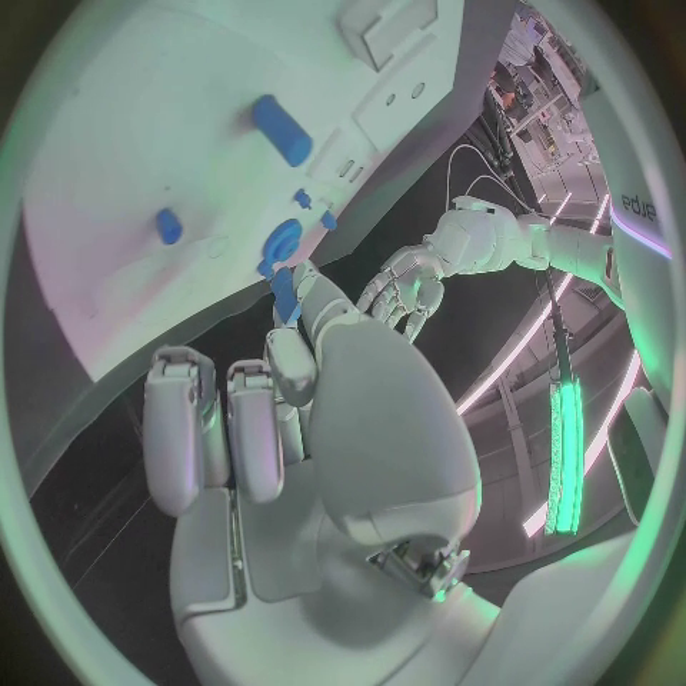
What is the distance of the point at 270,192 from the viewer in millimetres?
152

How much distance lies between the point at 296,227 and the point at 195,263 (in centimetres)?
13.3

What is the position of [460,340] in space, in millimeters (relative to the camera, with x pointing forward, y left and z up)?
(1048, -769, 10)

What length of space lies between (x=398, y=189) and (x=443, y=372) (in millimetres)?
939

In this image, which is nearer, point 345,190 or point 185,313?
point 185,313

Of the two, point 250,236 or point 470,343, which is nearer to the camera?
point 250,236

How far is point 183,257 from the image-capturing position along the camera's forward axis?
12.3 centimetres

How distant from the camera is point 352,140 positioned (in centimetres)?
16.5

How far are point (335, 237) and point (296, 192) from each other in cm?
27.6

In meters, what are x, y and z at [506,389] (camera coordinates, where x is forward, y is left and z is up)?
(2.104, -2.448, -0.538)

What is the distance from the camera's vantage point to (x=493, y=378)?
186.9cm

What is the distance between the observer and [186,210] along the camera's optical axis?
0.277ft

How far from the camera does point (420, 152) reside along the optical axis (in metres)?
0.34

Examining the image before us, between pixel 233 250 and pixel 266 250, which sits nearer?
pixel 233 250

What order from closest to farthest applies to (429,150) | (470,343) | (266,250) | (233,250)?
(233,250), (266,250), (429,150), (470,343)

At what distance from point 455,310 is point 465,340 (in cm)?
17.7

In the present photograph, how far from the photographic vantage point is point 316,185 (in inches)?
7.97

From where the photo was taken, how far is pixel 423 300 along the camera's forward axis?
27.0cm

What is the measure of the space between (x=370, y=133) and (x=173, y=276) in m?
0.23

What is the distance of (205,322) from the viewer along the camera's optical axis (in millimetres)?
241

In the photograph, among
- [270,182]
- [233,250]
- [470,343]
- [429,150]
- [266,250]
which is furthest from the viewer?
[470,343]

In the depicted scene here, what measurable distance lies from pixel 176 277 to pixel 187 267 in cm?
1.3

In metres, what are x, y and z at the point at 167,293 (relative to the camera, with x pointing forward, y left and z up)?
(0.133, 0.152, 0.035)
